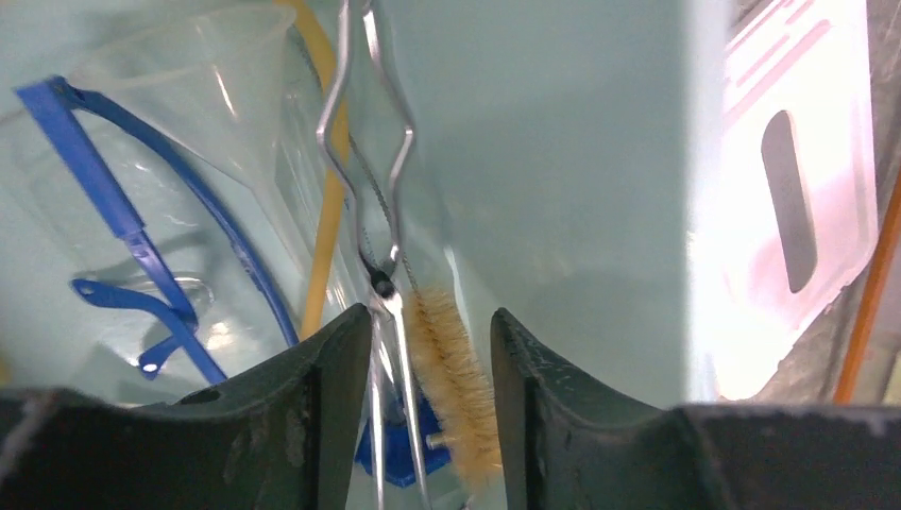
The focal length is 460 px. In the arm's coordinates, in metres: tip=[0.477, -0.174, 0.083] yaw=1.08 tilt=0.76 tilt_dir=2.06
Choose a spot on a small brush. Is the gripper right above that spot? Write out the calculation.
Small brush: at (455, 398)
Going straight down, the gripper lands at: (366, 259)
Gap right in the picture: about 0.011 m
Gap up in the picture: about -0.037 m
Picture right, in the arm's axes = (cos(yaw), sin(yaw)) = (cos(1.08), sin(1.08)) = (0.471, 0.882)
Picture up, in the arm's axes = (-sin(yaw), cos(yaw)) = (-0.882, 0.471)
Move = gap right * picture right + gap up * picture up = 0.011 * (0.471, 0.882) + (-0.037) * (-0.882, 0.471) = (0.038, -0.008) m
Goal = tip + move = (0.477, -0.174) + (0.038, -0.008) = (0.515, -0.182) m
Distance to move = sqrt(0.038^2 + (-0.008)^2) = 0.039 m
Lined up (within 0.02 m)? 0.039 >= 0.02, so no
